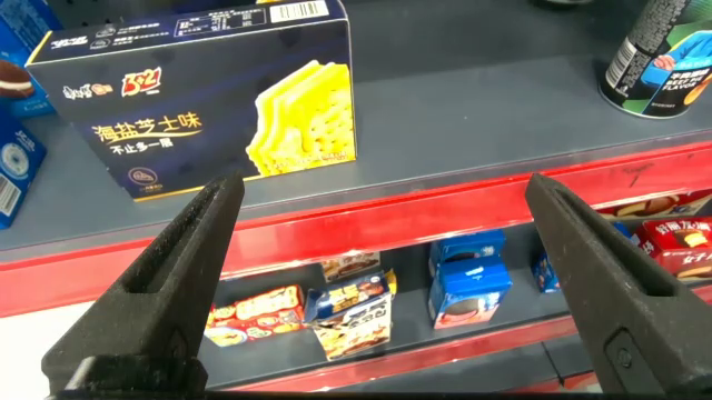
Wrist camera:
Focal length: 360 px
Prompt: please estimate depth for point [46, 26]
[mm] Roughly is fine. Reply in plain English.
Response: From the lens, point [46, 26] is about 329 millimeters away.

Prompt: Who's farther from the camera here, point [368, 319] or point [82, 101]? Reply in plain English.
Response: In terms of distance to the camera, between point [368, 319] and point [82, 101] the larger belongs to point [368, 319].

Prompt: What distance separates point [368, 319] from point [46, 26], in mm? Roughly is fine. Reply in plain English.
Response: Point [368, 319] and point [46, 26] sit about 476 millimeters from each other.

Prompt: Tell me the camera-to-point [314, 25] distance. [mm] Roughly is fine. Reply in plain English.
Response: In camera coordinates, point [314, 25] has a depth of 189 millimeters.

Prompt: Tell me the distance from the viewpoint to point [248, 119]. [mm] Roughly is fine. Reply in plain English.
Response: Looking through the camera, point [248, 119] is about 225 millimeters away.

